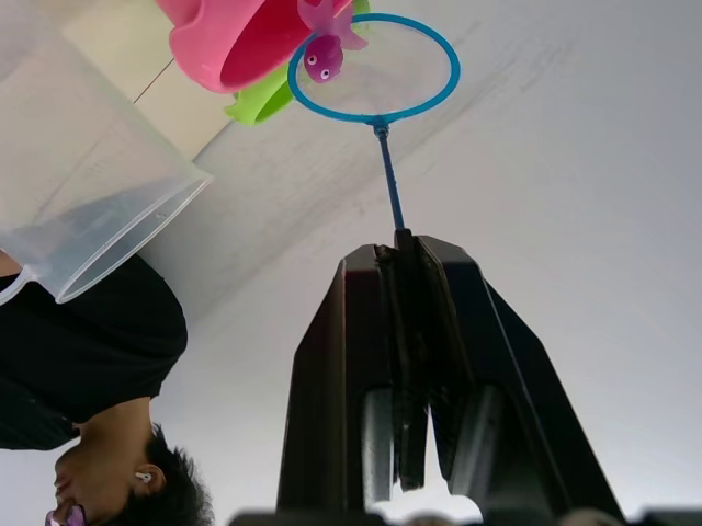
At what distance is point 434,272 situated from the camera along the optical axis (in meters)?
0.07

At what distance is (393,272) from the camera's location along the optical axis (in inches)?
3.21

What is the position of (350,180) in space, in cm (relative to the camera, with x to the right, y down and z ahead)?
(-0.1, -12.5, 68.9)

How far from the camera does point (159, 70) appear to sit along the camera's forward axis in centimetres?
41.0

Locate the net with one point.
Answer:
(373, 68)

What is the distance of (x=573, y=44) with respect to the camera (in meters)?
0.56

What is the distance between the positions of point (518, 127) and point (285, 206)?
380mm

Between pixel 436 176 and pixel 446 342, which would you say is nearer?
pixel 446 342

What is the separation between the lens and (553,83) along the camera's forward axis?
573 mm

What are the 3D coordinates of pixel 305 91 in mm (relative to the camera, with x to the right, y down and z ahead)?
(-14, -52, 134)

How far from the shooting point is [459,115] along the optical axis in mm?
605

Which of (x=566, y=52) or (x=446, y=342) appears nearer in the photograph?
(x=446, y=342)

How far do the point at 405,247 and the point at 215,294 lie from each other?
0.78 m

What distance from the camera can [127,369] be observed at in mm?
879

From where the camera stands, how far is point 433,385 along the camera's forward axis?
69 millimetres

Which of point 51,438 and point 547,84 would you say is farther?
point 51,438

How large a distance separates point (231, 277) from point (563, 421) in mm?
776

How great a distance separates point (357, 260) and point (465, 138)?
1.898ft
